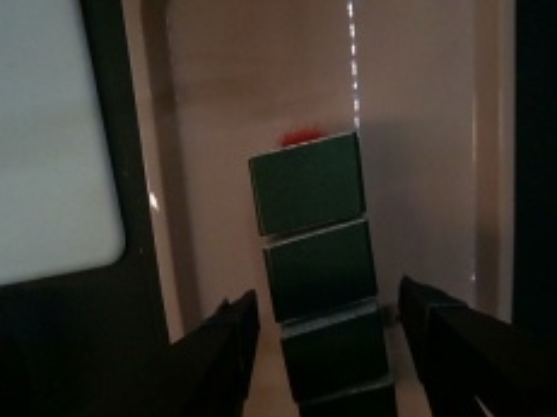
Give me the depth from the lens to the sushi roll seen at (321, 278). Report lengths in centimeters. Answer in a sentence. The camera is separated from the sushi roll seen at (321, 278) by 14.5 cm.
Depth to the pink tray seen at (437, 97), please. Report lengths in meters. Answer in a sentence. In camera coordinates, the pink tray seen at (437, 97) has a depth of 0.170 m.
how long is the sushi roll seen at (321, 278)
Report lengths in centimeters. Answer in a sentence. Based on the photo, the length of the sushi roll seen at (321, 278) is estimated at 3.9 cm.
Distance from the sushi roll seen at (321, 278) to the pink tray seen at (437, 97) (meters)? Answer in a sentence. The distance of the pink tray seen at (437, 97) from the sushi roll seen at (321, 278) is about 0.084 m.
